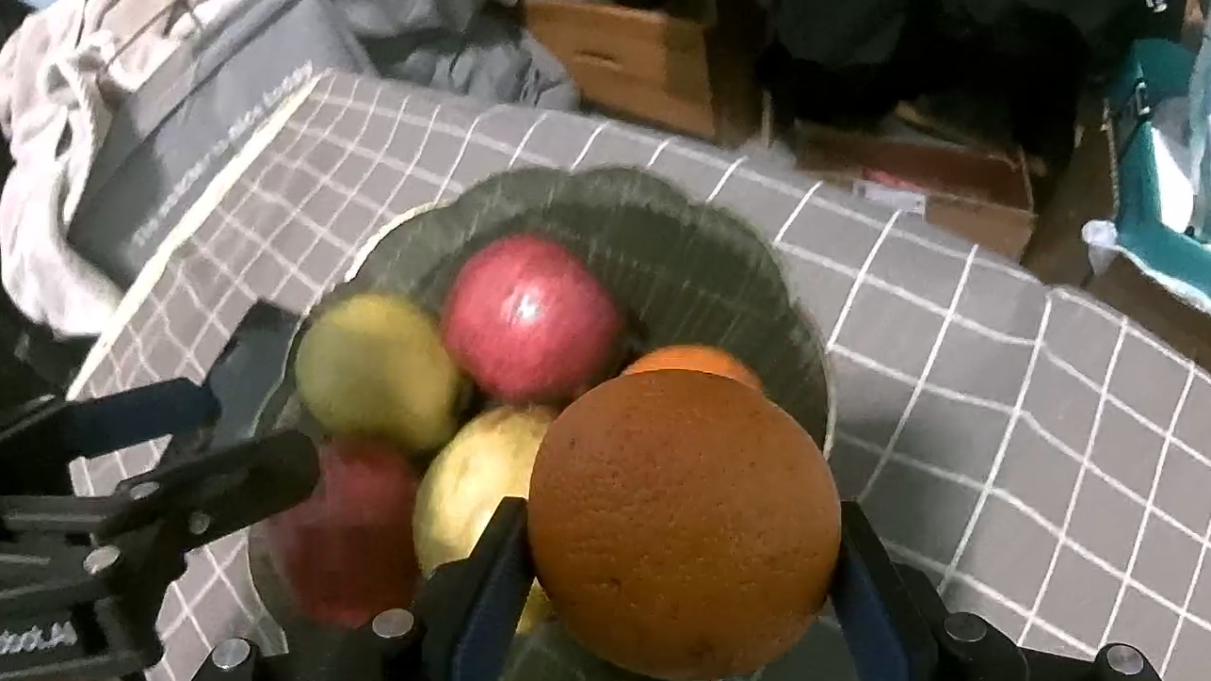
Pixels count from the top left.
If the orange at <684, 507> and the apple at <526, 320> swapped places, would the orange at <684, 507> look smaller to the camera afterward? yes
If the only one of the apple and the orange at <684, 507> left unmoved is the one nearest the lens, is the orange at <684, 507> left unmoved? yes
Which edge of the photo, right or left, is the grey checked cloth at <1076, 486> farther from? left
